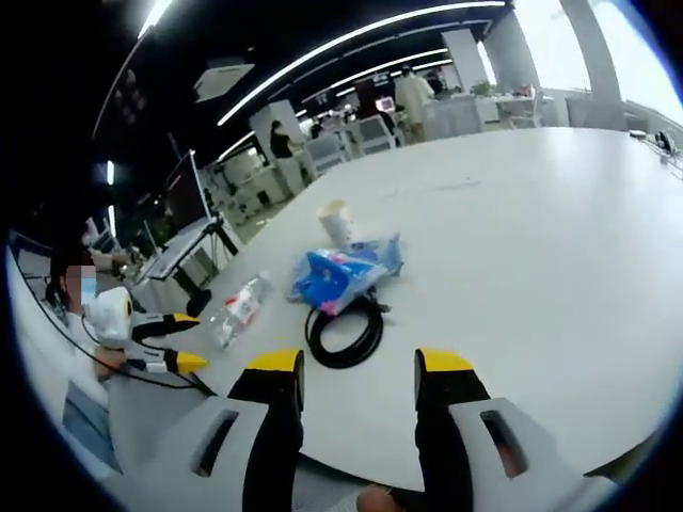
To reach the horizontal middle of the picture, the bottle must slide right.
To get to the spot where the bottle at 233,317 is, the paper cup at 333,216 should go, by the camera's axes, 173 mm to the left, 180 mm down and 69 mm back.
